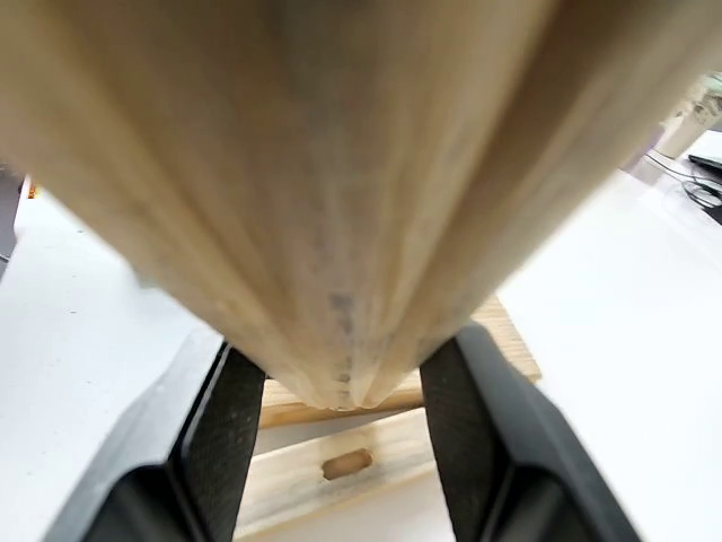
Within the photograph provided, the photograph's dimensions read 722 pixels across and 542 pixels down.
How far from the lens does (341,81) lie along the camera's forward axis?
31 mm

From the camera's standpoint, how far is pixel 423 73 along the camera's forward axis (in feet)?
0.104

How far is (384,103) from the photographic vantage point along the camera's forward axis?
3.3 cm

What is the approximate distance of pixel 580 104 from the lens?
1.35 inches

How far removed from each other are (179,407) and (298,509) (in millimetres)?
134

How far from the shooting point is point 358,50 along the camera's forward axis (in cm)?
3.0

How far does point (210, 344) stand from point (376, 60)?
6.0 cm

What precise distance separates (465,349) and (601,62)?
51 millimetres

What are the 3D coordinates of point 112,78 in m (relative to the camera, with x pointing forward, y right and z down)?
(0.032, -0.023, -0.020)

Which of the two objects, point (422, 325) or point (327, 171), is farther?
point (422, 325)

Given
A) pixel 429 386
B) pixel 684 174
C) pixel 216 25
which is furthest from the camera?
pixel 684 174

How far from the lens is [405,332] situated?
2.60 inches

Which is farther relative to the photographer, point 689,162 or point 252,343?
point 689,162

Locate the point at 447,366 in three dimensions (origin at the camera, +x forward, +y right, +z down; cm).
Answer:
(7.3, 2.0, 1.6)

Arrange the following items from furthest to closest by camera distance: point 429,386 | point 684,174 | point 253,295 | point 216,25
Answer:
1. point 684,174
2. point 429,386
3. point 253,295
4. point 216,25

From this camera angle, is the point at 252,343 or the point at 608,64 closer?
the point at 608,64

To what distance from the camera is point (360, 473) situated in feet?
0.588

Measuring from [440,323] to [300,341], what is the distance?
27mm

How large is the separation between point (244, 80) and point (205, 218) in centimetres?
1.7

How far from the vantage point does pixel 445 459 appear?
0.248 feet

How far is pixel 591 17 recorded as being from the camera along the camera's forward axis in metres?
0.032

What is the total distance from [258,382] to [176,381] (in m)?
0.024

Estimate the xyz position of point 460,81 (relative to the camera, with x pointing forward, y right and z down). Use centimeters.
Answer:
(3.3, 1.0, -2.0)
